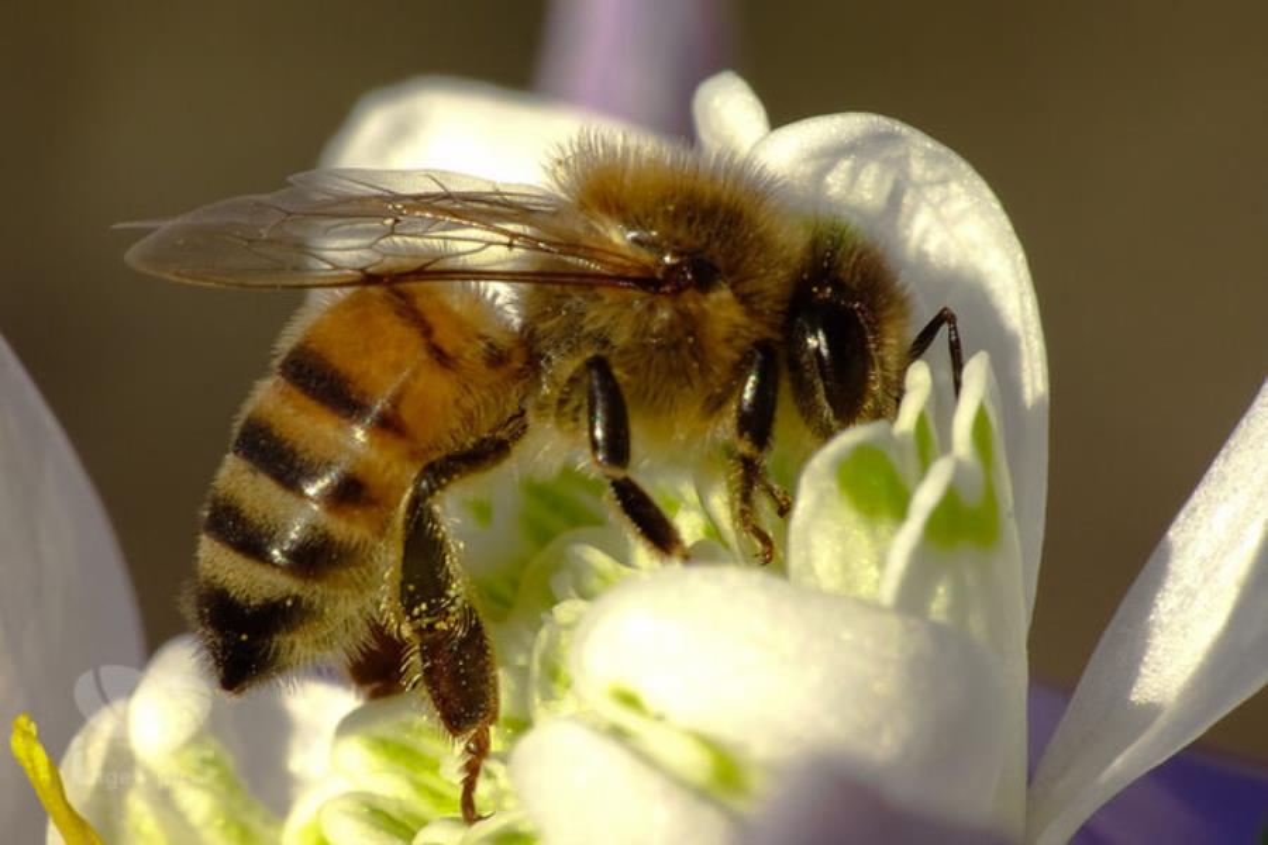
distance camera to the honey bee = 66 mm
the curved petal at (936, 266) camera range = 69 mm
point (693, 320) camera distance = 66 mm
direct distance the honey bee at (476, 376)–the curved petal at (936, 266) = 9 mm
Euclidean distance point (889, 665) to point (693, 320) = 11 mm
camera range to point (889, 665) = 57 mm
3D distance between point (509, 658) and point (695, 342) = 7 mm
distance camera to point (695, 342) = 66 mm
